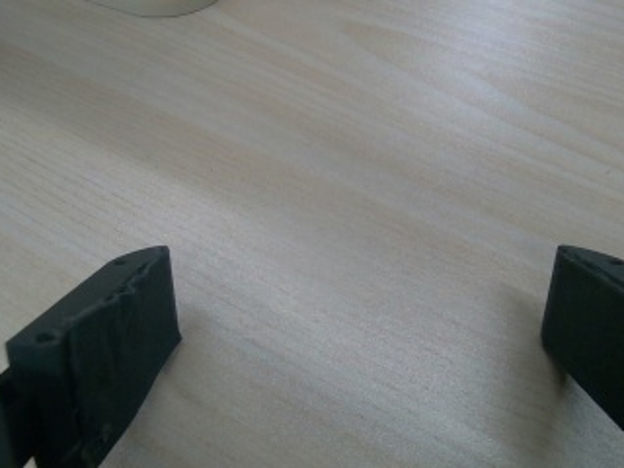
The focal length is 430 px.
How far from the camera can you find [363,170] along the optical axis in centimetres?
12.6

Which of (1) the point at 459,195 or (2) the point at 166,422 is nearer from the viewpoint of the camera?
(2) the point at 166,422

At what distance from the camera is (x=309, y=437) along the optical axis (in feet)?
0.307

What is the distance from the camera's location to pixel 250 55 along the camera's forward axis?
14.9 cm

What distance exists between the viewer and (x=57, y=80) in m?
0.144

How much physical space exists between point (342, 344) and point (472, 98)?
0.092m

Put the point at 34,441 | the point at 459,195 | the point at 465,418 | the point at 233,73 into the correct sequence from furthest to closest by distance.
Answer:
the point at 233,73 > the point at 459,195 > the point at 465,418 > the point at 34,441

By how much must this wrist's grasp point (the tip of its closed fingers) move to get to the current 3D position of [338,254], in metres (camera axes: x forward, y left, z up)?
(0.002, 0.004, 0.001)

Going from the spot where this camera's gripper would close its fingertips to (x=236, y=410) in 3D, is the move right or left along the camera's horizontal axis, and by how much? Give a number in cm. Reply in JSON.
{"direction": "left", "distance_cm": 2.8}

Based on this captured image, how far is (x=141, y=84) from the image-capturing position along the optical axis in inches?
5.63

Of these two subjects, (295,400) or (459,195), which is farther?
(459,195)

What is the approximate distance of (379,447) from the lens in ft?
0.303

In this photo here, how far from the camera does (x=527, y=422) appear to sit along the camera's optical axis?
0.310 feet

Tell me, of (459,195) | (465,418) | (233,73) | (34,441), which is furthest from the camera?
(233,73)

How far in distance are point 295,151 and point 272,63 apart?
0.039m

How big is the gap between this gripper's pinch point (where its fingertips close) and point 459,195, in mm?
37

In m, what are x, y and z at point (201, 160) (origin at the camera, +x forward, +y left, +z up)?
(0.129, 0.033, 0.022)

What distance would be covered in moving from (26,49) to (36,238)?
80 millimetres

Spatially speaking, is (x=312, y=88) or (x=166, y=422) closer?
(x=166, y=422)

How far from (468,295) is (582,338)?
3.4 centimetres

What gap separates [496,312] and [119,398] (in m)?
0.086

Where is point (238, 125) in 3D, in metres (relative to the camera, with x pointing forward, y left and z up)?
(0.134, 0.023, 0.034)

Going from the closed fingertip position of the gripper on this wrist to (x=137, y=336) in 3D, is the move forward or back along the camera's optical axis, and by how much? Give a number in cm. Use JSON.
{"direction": "back", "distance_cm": 3.9}

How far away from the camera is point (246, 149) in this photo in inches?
5.12

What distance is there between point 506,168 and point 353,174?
4.6 cm

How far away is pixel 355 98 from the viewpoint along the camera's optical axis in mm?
139

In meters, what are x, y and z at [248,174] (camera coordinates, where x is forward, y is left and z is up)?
(0.126, 0.019, 0.018)
